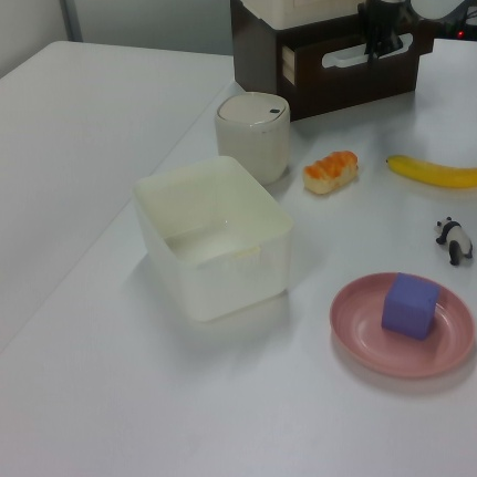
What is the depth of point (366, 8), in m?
1.229
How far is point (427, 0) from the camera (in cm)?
102.6
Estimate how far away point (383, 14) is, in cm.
120.7
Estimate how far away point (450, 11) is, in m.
1.032
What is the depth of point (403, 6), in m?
1.196
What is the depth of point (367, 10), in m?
1.226
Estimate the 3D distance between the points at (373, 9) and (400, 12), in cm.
4.7
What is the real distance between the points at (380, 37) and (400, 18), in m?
0.059
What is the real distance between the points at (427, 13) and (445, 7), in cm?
3.0
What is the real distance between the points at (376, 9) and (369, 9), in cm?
2.1
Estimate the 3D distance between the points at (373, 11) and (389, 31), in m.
0.051
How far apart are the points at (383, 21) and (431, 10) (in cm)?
18.8
